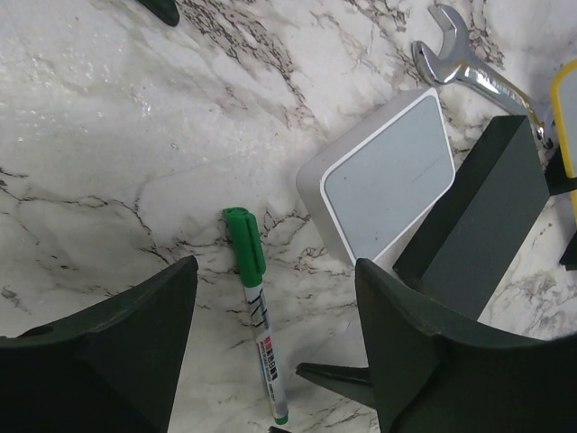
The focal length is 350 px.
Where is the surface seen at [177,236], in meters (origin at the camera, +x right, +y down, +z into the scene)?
(-0.054, 0.008, 0.168)

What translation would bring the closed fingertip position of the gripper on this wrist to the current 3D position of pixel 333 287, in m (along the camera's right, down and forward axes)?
(0.034, 0.024, 0.081)

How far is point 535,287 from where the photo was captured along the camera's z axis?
16.21 inches

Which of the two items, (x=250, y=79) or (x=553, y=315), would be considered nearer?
(x=250, y=79)

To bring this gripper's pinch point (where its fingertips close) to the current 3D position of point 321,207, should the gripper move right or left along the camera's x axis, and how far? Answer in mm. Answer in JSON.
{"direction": "right", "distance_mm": 23}

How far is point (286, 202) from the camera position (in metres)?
0.197

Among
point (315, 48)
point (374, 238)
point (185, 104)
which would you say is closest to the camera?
point (185, 104)

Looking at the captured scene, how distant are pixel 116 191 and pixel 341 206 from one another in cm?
10.9

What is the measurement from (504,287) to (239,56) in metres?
0.352

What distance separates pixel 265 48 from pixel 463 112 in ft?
0.570

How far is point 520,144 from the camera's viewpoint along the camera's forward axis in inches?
10.79

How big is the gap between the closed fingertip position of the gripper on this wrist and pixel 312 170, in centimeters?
6.3

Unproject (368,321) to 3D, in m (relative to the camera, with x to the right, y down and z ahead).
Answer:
(0.028, 0.036, 0.127)

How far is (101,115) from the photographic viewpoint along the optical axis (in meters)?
0.140

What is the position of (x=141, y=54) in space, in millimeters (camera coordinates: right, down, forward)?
(-62, -68, 144)

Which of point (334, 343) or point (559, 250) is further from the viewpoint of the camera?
point (559, 250)

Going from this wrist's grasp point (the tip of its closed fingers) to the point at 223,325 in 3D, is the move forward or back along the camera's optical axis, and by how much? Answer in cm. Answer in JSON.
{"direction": "forward", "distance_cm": 4.2}

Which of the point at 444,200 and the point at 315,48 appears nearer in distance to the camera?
the point at 315,48

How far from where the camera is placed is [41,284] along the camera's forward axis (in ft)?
0.463

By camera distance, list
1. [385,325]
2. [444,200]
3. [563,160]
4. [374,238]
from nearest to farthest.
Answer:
[385,325]
[374,238]
[444,200]
[563,160]

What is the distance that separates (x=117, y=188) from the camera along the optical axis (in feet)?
0.489

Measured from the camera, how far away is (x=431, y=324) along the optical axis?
0.266 ft

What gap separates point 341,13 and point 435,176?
0.374ft

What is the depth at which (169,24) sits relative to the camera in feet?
0.477

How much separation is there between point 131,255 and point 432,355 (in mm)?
133

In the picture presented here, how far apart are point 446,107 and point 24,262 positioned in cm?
26.7

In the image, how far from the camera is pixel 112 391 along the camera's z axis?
0.079 metres
